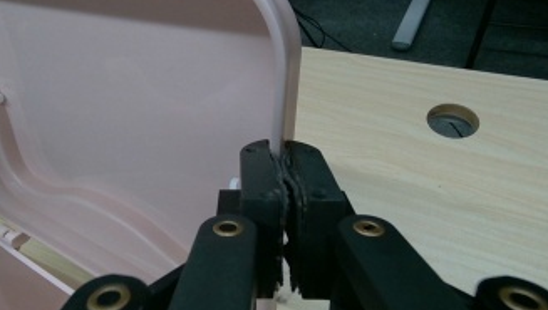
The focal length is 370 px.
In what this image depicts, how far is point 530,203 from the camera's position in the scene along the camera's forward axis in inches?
13.01

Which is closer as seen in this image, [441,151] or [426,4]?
[441,151]

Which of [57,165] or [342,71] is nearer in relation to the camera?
[57,165]

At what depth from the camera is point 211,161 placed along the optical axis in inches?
6.59

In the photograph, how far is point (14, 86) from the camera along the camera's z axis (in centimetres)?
20.4

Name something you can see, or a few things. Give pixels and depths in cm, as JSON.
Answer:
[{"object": "lid", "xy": [118, 87], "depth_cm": 17.7}]

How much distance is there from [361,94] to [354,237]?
0.388 meters

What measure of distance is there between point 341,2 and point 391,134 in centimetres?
146.8

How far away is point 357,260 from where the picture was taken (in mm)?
64

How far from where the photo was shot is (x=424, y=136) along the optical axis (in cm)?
38.9

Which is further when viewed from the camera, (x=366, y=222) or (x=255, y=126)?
(x=255, y=126)

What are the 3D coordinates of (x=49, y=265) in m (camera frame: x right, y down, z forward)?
(-0.227, 0.112, 0.353)

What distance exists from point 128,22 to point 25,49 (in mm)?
77

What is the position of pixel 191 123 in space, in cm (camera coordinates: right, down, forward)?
(-3.8, -1.5, 16.6)

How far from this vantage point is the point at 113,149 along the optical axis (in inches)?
7.75

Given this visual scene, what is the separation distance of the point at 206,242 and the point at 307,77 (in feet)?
1.387

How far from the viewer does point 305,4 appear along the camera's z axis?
172.3 cm

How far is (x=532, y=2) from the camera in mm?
1466
